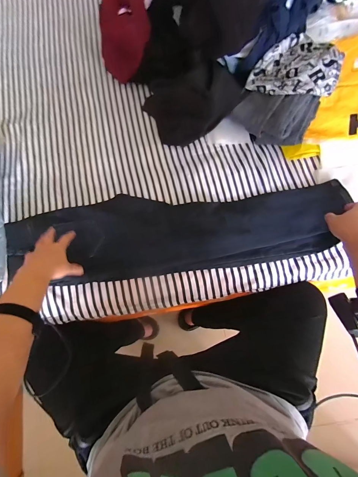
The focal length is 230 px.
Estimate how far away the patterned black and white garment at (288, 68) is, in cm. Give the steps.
Opposite edges: (250, 72), (341, 72)
Physical span: about 24.8 cm
Apparent span = 341 - 250 = 91 px
Distance from the camera = focal length * physical span / apparent span = 230 * 24.8 / 91 = 62.7 cm
